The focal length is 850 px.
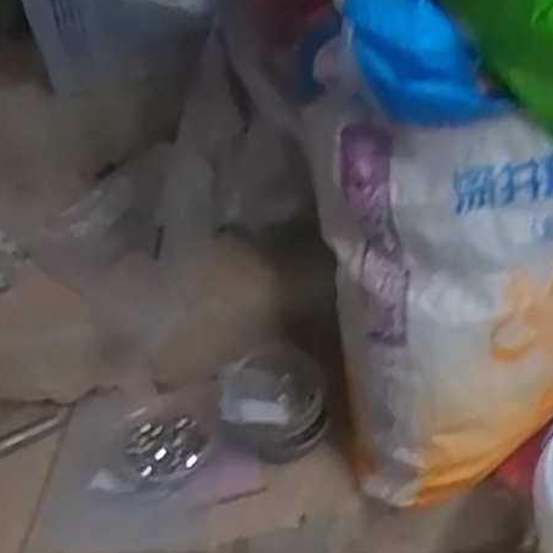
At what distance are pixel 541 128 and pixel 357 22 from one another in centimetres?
21.0

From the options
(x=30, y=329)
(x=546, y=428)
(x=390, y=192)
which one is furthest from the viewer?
(x=30, y=329)

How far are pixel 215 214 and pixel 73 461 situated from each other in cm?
36.5

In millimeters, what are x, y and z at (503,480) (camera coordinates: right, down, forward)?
(271, 244, 987)

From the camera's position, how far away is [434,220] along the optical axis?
0.878m

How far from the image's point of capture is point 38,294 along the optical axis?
1129 millimetres

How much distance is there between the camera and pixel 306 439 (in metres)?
1.058

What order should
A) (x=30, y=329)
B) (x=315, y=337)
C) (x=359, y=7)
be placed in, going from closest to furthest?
1. (x=359, y=7)
2. (x=30, y=329)
3. (x=315, y=337)

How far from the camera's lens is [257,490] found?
1054mm

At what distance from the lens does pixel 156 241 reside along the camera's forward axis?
3.802ft

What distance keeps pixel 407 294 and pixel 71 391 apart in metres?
0.532

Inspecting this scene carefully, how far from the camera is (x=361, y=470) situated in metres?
1.004

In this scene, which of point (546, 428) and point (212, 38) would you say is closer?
point (546, 428)

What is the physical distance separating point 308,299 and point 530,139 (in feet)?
1.543

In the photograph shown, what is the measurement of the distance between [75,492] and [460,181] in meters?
0.603

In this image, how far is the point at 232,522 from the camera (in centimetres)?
105.1

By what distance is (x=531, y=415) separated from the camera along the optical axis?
947 millimetres

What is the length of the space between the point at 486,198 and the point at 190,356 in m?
0.538

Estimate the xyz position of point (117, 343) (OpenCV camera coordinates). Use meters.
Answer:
(-0.208, 0.090, 1.158)

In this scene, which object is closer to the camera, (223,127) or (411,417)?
(411,417)

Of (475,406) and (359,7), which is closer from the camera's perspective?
(359,7)

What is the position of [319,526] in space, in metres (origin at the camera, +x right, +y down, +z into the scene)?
(0.053, 0.312, 1.049)

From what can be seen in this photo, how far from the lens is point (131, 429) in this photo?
111.8 cm
